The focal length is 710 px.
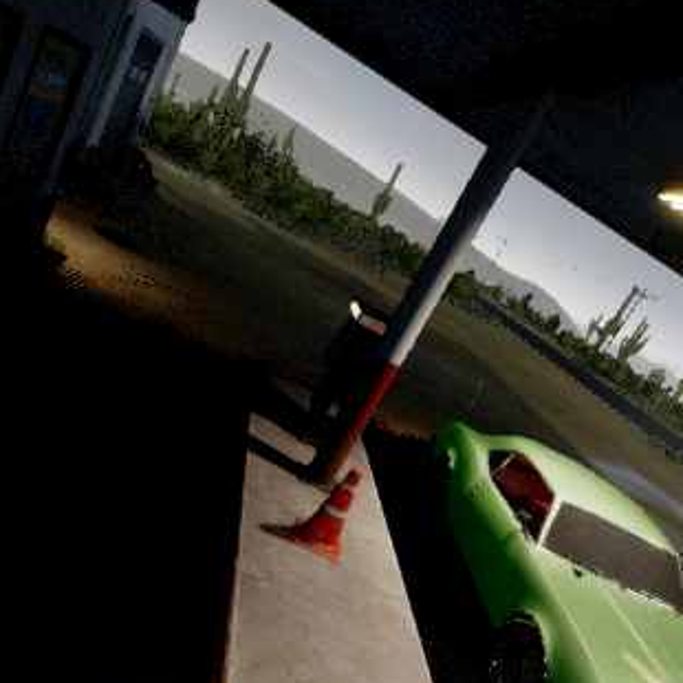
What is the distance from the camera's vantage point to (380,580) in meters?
5.44

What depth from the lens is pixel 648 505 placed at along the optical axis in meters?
15.5

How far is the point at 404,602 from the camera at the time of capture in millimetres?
5292

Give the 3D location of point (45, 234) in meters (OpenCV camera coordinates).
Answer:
(-3.79, -1.27, 9.73)

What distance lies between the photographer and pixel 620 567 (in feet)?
18.8

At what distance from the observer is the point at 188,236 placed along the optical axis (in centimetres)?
1676

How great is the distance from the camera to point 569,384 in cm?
3471

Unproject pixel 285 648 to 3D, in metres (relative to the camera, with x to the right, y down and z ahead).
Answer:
(-0.34, 1.87, 4.05)

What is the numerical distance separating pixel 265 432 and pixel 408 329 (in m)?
1.95

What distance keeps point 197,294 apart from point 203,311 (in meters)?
1.02

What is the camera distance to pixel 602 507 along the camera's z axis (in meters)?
6.04

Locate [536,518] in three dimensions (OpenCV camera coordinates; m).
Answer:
(1.92, 1.75, 6.61)

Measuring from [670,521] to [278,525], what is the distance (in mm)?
12743

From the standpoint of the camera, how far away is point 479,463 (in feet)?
23.2

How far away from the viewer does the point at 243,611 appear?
4209 mm
